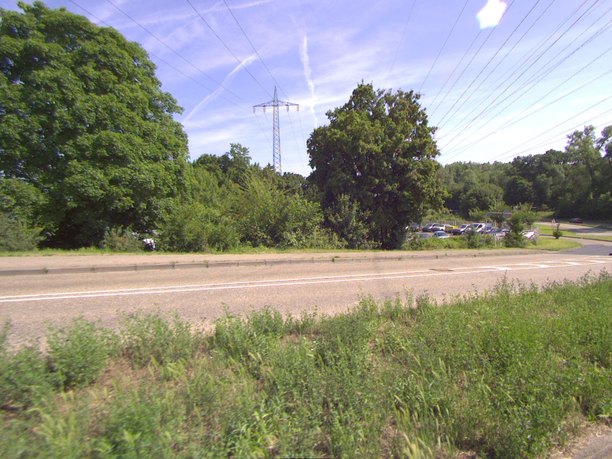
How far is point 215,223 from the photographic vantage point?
17.2 m

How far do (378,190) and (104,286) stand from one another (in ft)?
64.3

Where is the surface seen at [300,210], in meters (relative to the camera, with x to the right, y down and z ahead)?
(-0.26, -0.96, 19.91)

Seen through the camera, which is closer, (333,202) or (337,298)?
(337,298)

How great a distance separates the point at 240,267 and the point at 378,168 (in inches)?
539

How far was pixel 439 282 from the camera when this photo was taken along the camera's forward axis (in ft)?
26.5

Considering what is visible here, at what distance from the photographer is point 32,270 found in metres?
8.61

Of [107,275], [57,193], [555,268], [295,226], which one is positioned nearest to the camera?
[107,275]

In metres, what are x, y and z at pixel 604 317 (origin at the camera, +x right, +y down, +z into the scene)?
(3.33, 0.95, 4.20)

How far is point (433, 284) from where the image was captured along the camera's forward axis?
25.6ft

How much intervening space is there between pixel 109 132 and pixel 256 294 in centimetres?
1128

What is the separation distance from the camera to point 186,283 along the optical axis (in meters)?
7.02

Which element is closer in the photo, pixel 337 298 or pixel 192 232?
pixel 337 298

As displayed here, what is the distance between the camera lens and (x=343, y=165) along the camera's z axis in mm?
22557

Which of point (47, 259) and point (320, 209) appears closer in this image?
point (47, 259)

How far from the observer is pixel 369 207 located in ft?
72.7

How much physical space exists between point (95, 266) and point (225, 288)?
5.10 metres

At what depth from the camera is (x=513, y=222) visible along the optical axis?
118ft

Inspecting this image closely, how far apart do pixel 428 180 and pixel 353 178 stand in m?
4.24

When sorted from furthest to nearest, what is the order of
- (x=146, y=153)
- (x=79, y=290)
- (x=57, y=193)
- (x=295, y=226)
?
(x=295, y=226), (x=146, y=153), (x=57, y=193), (x=79, y=290)

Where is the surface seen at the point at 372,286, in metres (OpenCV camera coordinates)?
(1.28, 1.05, 7.22)

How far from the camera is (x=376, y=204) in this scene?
71.1ft

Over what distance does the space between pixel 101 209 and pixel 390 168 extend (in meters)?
16.5
